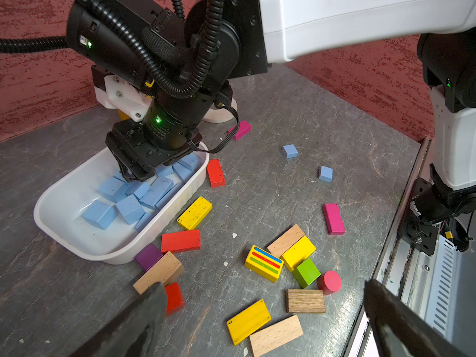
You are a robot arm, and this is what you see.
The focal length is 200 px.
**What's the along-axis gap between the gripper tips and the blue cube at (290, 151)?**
16.0 inches

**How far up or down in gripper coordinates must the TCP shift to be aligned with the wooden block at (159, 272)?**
Down: 6.3 inches

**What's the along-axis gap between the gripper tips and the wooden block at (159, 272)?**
5.5 inches

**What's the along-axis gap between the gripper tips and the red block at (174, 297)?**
4.5 inches

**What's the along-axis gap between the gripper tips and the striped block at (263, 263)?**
6.5 inches

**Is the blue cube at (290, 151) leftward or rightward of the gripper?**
Right

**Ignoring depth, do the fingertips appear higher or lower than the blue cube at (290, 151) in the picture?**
Lower

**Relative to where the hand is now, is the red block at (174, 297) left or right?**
Left

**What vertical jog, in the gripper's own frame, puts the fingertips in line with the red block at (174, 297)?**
Down: 6.9 inches

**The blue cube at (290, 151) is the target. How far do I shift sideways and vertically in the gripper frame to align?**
Right: 2.5 inches, down: 3.3 inches

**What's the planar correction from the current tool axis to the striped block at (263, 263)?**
Left: 0.1 inches, down: 6.8 inches

